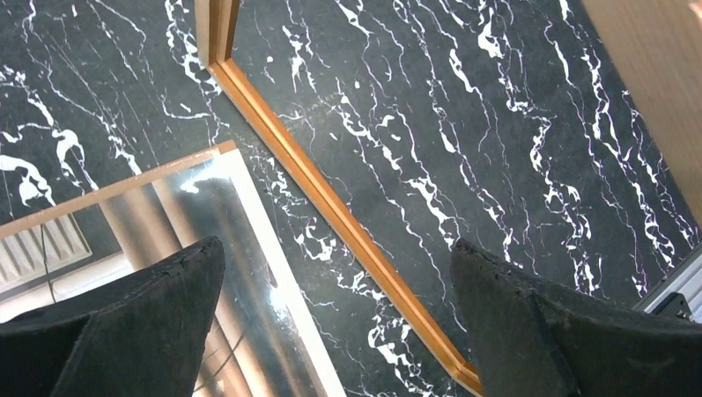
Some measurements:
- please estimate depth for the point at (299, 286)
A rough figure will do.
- ~379 millimetres
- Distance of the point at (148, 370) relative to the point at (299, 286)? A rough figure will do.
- ~293 millimetres
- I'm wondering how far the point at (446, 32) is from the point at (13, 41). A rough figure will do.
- ~402 millimetres
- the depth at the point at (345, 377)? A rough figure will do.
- ~398 millimetres
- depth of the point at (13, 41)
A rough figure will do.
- ~295 millimetres
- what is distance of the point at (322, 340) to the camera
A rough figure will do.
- ~389 millimetres
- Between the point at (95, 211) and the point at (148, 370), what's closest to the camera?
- The point at (148, 370)
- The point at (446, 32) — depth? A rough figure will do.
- ~424 millimetres
